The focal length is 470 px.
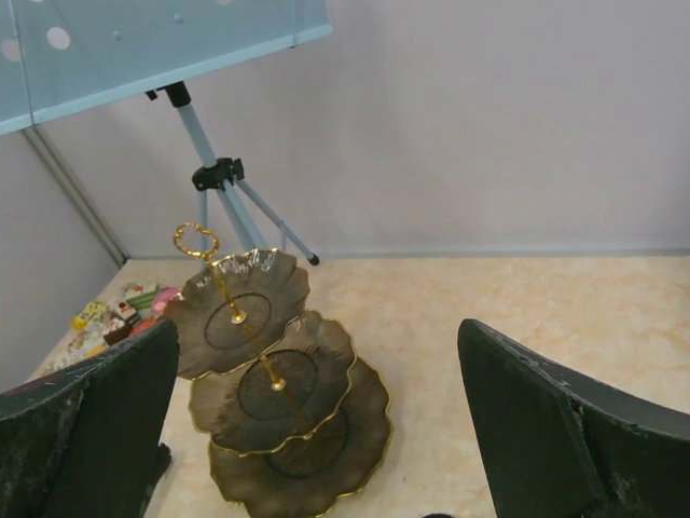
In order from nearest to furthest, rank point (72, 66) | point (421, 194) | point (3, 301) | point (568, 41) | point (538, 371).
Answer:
point (538, 371), point (72, 66), point (568, 41), point (421, 194), point (3, 301)

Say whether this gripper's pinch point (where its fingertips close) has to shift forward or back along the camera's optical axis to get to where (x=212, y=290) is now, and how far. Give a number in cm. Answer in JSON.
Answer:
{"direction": "forward", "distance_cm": 36.1}

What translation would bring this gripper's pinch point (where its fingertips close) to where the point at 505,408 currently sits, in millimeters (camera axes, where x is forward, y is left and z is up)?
(-37, -47, -14)

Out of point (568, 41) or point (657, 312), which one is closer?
point (568, 41)

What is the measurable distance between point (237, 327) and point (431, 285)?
0.406m

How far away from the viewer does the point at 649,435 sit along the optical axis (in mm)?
64

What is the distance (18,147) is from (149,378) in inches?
39.62

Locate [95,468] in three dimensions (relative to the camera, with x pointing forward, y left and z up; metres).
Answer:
(0.091, 0.050, -0.042)

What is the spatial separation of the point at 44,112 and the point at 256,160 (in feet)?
1.331

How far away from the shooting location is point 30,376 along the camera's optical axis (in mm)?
898

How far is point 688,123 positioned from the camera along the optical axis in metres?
0.625

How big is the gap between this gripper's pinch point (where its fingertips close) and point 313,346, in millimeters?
439

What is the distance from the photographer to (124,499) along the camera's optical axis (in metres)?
0.105

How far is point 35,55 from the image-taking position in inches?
17.49

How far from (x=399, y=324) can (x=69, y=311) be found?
0.734 metres

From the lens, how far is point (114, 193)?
3.235 feet

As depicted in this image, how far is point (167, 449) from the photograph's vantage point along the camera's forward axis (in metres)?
0.646

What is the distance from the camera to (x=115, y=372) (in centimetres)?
10.0

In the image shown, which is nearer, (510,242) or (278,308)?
(278,308)

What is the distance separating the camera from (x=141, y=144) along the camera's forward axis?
88.4 centimetres

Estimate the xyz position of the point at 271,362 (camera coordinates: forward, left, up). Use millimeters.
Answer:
(584, 93, -130)

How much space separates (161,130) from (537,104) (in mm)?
639

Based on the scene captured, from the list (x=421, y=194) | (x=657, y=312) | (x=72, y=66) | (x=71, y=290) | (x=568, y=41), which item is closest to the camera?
(x=72, y=66)

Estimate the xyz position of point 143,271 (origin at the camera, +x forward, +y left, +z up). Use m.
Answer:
(1.036, 0.455, -0.028)

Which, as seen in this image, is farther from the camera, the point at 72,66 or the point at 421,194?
the point at 421,194

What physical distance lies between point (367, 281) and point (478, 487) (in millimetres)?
392

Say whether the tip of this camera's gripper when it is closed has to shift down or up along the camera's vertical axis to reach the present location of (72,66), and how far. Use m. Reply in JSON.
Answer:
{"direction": "up", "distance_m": 0.217}
